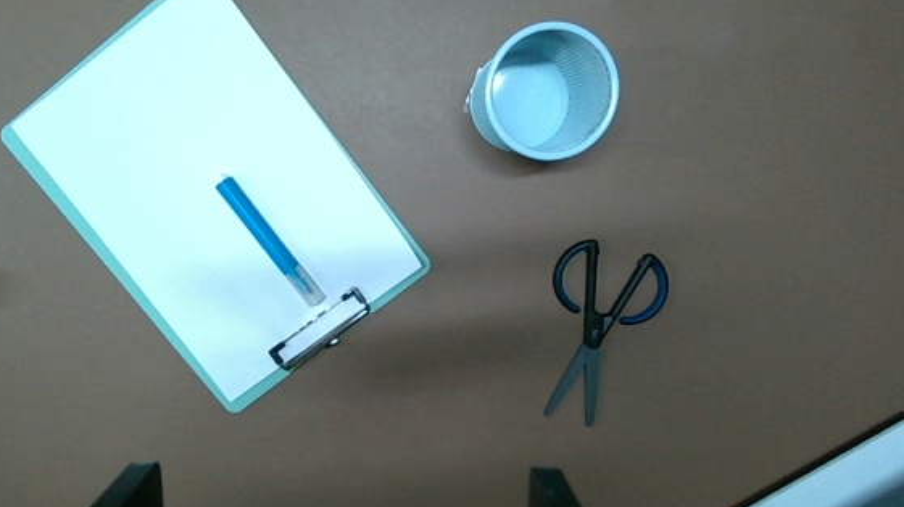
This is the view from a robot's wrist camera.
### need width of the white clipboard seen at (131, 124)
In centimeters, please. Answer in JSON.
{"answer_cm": 21.9}

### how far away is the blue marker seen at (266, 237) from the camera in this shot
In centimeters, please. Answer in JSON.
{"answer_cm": 51.2}

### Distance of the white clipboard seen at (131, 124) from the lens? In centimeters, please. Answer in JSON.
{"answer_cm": 51.2}

